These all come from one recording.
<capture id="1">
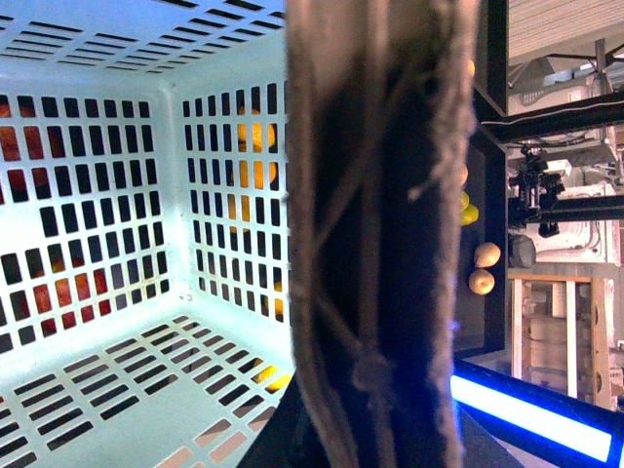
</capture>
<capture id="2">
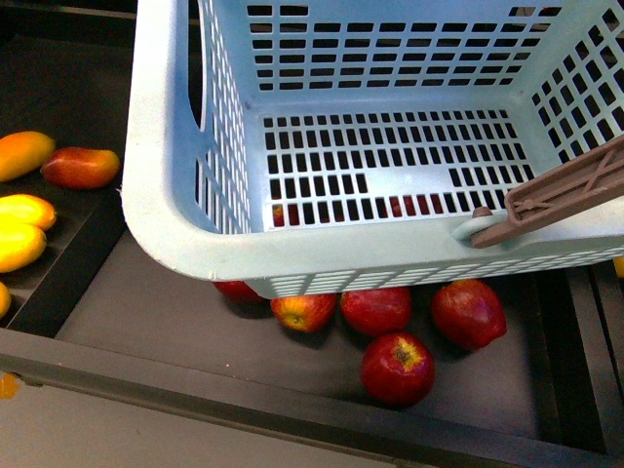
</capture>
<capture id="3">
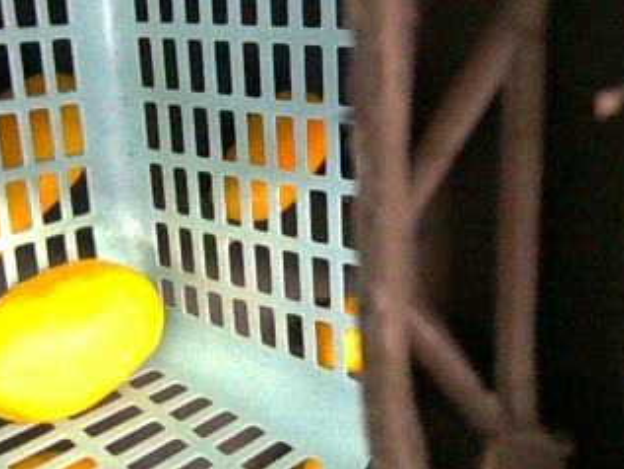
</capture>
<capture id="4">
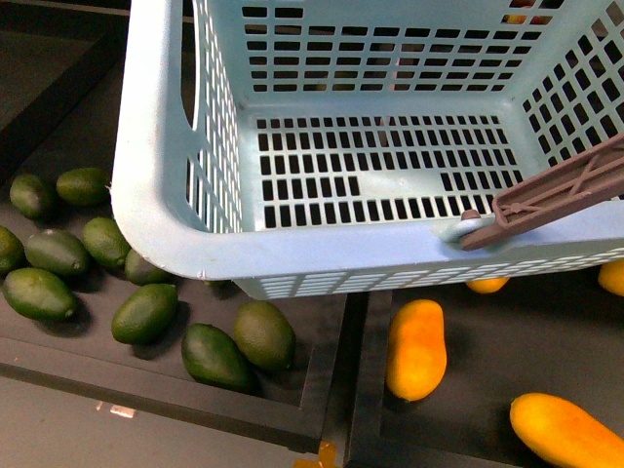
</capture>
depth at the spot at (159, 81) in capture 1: 26.3 centimeters
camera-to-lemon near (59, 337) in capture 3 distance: 31.9 centimeters
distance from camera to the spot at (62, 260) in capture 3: 35.6 centimeters
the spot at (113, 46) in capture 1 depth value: 21.5 centimeters
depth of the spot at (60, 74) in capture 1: 23.3 centimeters
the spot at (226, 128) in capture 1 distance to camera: 24.8 centimeters
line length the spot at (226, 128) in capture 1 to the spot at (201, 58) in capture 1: 4.5 centimeters
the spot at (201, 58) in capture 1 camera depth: 24.2 centimeters
